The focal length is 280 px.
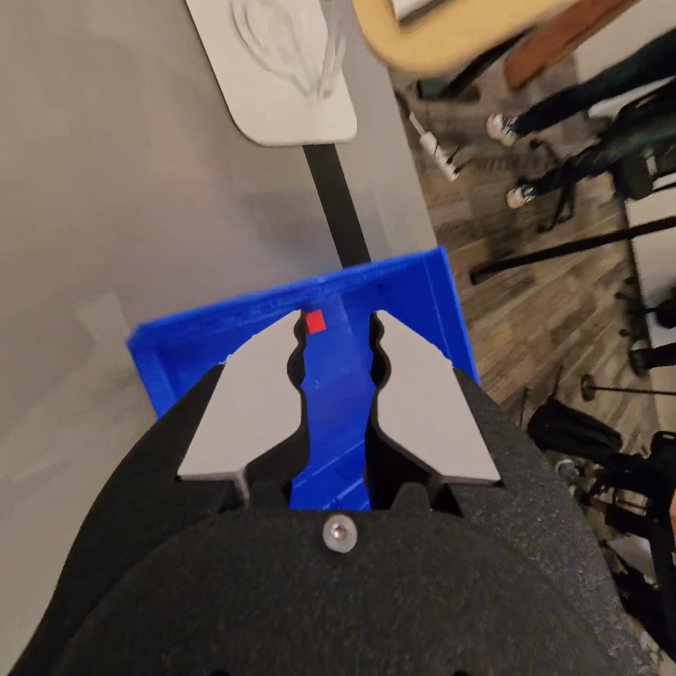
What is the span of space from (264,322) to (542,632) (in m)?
0.29

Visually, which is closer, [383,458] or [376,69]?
[383,458]

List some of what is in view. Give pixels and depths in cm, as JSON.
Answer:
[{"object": "blue bin", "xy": [450, 303], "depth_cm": 31.3}, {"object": "red cube", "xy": [315, 322], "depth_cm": 30.6}]

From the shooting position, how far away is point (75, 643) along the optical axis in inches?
1.49

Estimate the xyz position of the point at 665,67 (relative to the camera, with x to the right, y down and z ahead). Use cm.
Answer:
(150.1, -123.8, 129.8)

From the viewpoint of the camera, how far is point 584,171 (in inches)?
65.61

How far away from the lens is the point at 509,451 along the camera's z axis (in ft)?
0.22

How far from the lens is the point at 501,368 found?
181.8cm

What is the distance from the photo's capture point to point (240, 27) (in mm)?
292

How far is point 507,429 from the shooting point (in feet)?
0.24

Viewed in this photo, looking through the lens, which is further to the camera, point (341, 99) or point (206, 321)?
point (341, 99)

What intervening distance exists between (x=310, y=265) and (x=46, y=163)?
0.23 m

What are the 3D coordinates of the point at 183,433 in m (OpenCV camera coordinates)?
(-0.038, 0.024, 0.070)

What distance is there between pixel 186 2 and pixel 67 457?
0.42 m

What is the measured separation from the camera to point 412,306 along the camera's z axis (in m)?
0.35

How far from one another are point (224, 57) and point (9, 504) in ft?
1.40

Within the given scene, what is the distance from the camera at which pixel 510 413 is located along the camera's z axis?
1850mm
